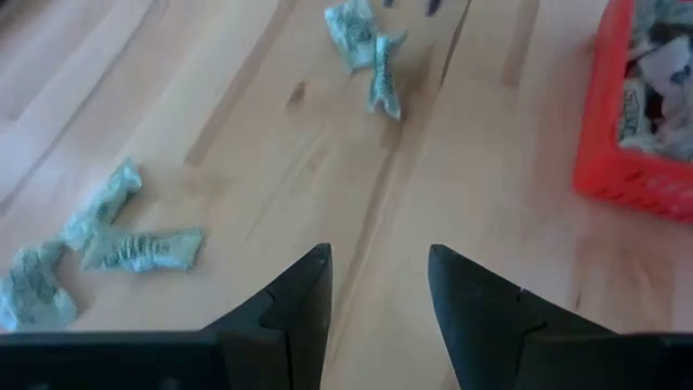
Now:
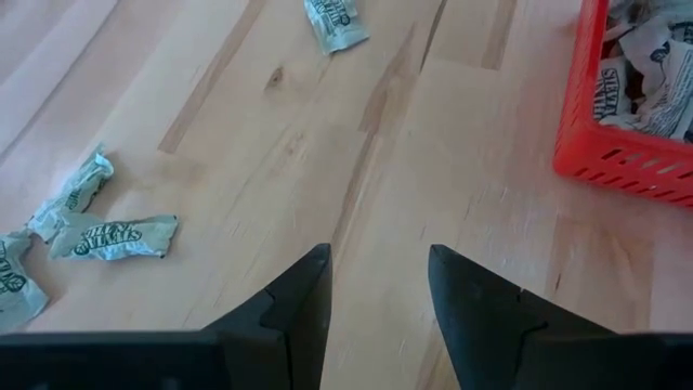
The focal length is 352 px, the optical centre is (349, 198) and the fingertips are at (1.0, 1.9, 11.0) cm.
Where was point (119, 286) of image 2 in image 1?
[146, 297]
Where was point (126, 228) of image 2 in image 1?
[153, 240]
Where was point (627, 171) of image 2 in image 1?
[648, 193]
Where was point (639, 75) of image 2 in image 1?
[659, 96]
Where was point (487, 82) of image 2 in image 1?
[507, 100]
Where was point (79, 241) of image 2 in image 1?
[109, 252]
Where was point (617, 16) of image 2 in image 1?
[637, 38]
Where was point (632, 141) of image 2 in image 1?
[654, 165]
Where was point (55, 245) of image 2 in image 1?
[86, 257]
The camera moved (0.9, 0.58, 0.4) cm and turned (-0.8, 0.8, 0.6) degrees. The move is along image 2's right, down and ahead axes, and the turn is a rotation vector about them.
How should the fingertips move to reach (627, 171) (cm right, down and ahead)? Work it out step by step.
Match in image 1: (648, 193)
Lens distortion: small
Without the rotation = (648, 193) rotated by (0.8, -0.8, -0.6) degrees = (640, 185)
Parallax in y = 185 - 171 = 14 px
Pixels from centre = 185 - 198 = -13 px
Depth = (focal length * move down - pixels from centre * move ahead) / parallax = (352 * 0.58 - (-13) * 0.4) / 14 = (204.16 - (-5.2)) / 14 = 209.36 / 14 = 15.0 cm
Right of the camera = (x - centre x) * depth / focal length = (627 - 349) * 15.0 / 352 = 11.8 cm
Down from the camera = (y - centre y) * depth / focal length = (171 - 198) * 15.0 / 352 = -1.2 cm
Offset = (right, down, depth) - fingertips = (11.8, -1.2, 15.0) - (1.0, 1.9, 11.0) = (10.8, -3.1, 4.0) cm
Is that point where the fingertips would close? no
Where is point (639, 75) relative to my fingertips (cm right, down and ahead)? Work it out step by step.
Match in image 1: (659, 96)
Lens distortion: small
Without the rotation = (659, 96) rotated by (0.8, -0.8, -0.6) degrees = (651, 89)
Parallax in y = 89 - 75 = 14 px
Pixels from centre = 89 - 198 = -109 px
Depth = (focal length * move down - pixels from centre * move ahead) / parallax = (352 * 0.58 - (-109) * 0.4) / 14 = (204.16 - (-43.6)) / 14 = 247.76 / 14 = 17.7 cm
Right of the camera ~ 14.8 cm
Down from the camera ~ -6.3 cm
Offset = (right, down, depth) - fingertips = (14.8, -6.3, 17.7) - (1.0, 1.9, 11.0) = (13.8, -8.2, 6.7) cm
Is that point where the fingertips would close? no
